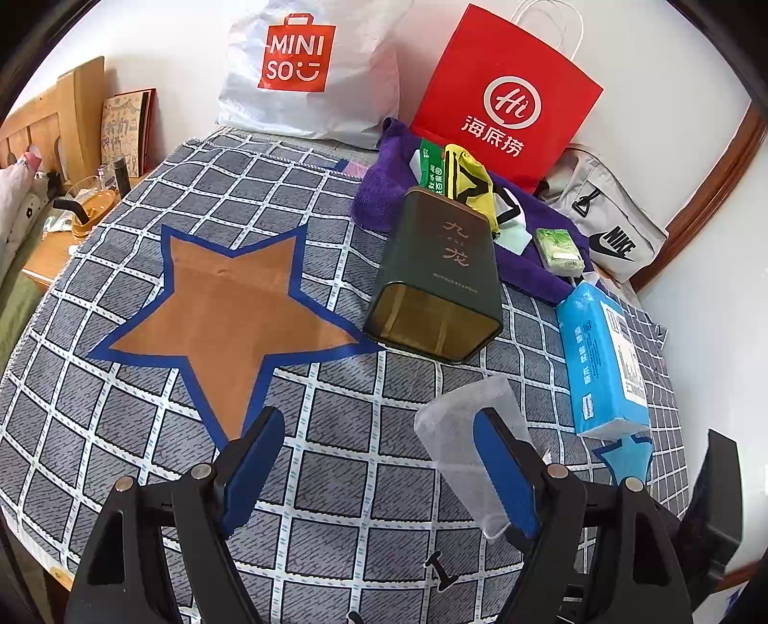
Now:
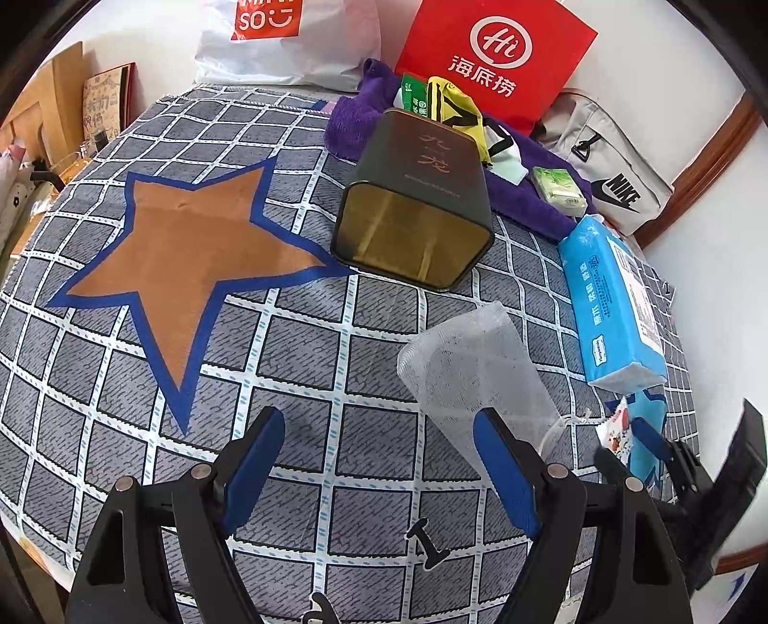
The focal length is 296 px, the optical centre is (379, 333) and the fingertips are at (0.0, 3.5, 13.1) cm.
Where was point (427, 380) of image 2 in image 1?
[442, 441]
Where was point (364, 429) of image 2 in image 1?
[393, 483]
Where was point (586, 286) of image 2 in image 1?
[579, 348]
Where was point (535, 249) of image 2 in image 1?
[535, 315]
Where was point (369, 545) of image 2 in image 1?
[396, 572]
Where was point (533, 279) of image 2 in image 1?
[532, 344]
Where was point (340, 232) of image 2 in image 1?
[372, 316]
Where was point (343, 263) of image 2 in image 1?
[372, 339]
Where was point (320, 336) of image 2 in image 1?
[357, 407]
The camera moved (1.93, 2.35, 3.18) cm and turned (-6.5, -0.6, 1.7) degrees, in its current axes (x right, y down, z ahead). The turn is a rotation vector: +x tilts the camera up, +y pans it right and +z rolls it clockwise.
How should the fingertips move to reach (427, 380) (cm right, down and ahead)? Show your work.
Same point in image 1: (442, 441)
Lens distortion: too large to triangulate
Depth ≈ 15.6 cm
Right of the camera = (x − centre x) × depth ÷ focal length = (427 − 379) × 15.6 ÷ 296 = 2.5 cm
Down from the camera = (y − centre y) × depth ÷ focal length = (380 − 333) × 15.6 ÷ 296 = 2.5 cm
From the fingertips = (right, down, depth) − fingertips = (2.5, 2.5, 15.6) − (0.0, 3.5, 13.1) = (2.5, -1.0, 2.5) cm
Between the fingers? no
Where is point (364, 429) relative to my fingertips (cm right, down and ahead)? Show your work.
Same point in image 1: (393, 483)
Lens distortion: too large to triangulate
Depth ≈ 13.4 cm
Right of the camera ≈ -0.7 cm
Down from the camera ≈ 4.5 cm
From the fingertips = (right, down, depth) − fingertips = (-0.7, 4.5, 13.4) − (0.0, 3.5, 13.1) = (-0.7, 1.0, 0.3) cm
Between the fingers? maybe
